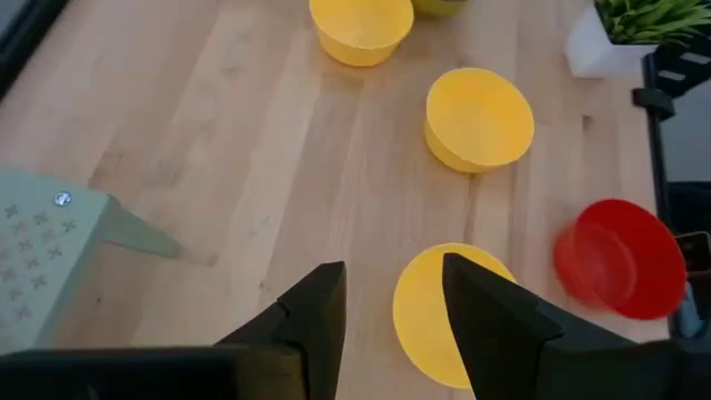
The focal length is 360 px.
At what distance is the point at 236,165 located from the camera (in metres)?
0.368

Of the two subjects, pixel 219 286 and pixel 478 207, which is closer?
pixel 219 286

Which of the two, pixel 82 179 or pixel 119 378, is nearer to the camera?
pixel 119 378

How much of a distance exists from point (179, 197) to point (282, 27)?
241mm

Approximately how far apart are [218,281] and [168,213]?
0.082m

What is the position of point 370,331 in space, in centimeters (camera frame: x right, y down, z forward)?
(1.1, 11.8, 33.2)

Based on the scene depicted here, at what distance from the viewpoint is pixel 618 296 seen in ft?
1.235

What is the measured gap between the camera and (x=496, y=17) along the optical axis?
495 mm

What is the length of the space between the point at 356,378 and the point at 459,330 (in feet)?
0.841

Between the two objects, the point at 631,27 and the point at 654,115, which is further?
the point at 654,115

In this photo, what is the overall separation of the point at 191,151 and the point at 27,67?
0.195m

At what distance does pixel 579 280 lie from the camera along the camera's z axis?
13.52 inches

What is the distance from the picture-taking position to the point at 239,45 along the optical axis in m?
0.418

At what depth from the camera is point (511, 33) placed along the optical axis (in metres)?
0.488

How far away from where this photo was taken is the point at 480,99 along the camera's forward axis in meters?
0.417

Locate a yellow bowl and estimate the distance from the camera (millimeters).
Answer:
[428,322], 340 millimeters

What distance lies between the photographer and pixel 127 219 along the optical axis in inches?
9.37

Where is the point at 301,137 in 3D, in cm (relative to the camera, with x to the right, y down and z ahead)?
(-6.1, -7.2, 38.9)
